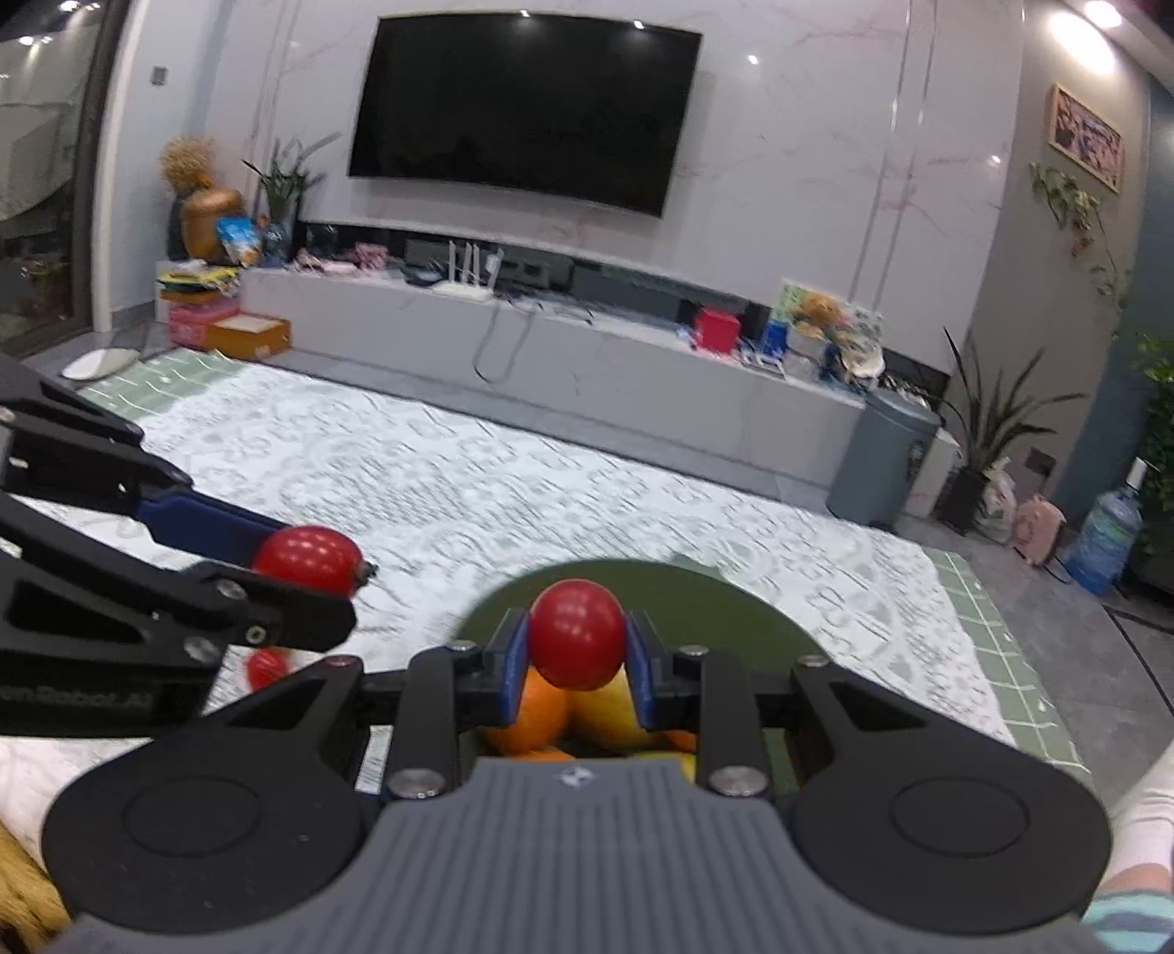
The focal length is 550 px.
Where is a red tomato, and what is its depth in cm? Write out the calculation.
Location: (577, 641)
Edges: (576, 580), (576, 690)
Apparent size = 690 − 580 = 110 px
Actual size ≈ 2.9 cm
Depth = focal length × actual size / apparent size = 550 × 2.9 / 110 = 14.5 cm
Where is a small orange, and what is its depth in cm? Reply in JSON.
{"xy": [544, 713], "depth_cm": 23.9}
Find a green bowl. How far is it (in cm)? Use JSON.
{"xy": [690, 607], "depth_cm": 30.0}
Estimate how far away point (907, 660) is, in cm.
38.7
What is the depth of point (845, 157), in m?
1.464
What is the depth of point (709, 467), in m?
1.700
